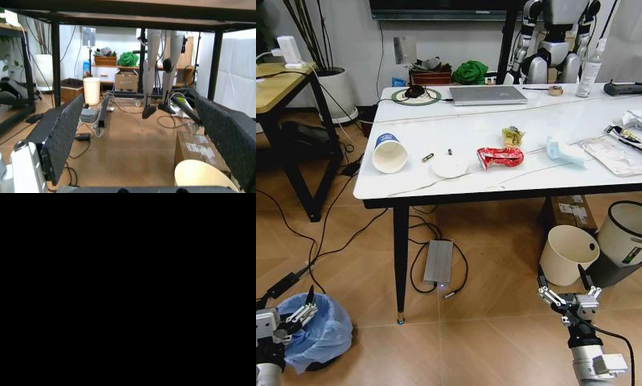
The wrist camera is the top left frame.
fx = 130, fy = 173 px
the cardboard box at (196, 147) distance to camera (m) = 0.80
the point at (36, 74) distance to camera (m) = 2.09
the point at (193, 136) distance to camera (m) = 0.92
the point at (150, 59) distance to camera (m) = 1.07
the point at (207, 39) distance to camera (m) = 2.03
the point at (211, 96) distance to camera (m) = 1.04
